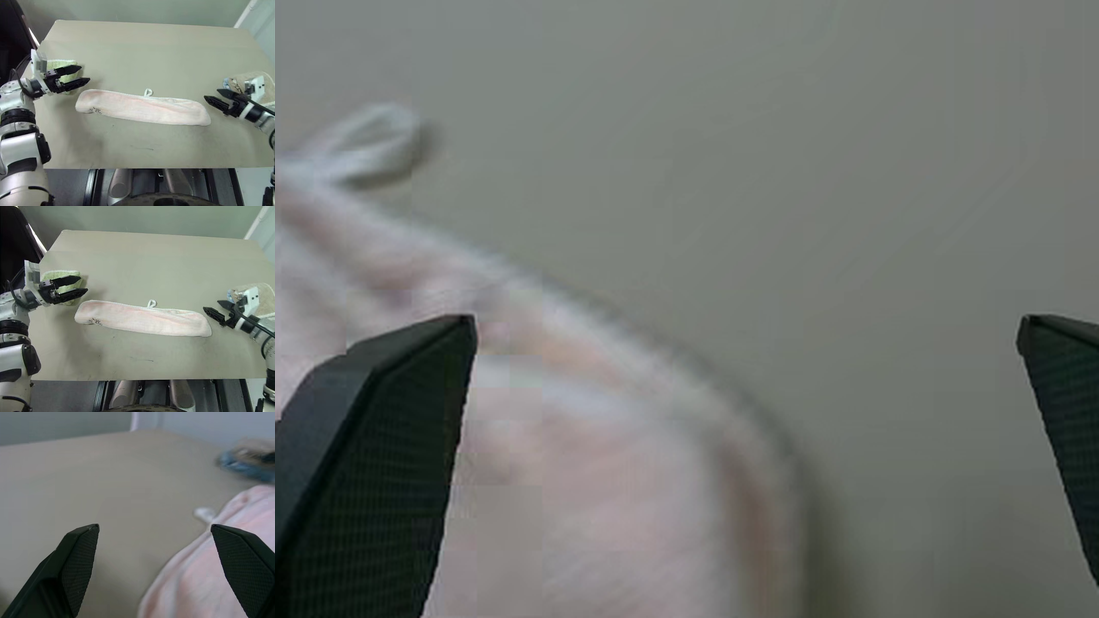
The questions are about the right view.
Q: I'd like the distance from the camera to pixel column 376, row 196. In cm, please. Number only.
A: 26.1
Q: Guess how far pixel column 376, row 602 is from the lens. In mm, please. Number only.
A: 71
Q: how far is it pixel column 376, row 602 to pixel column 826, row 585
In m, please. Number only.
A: 0.099
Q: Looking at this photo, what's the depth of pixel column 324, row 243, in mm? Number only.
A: 252
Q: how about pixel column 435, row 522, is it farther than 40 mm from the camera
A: yes
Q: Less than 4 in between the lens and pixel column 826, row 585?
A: no
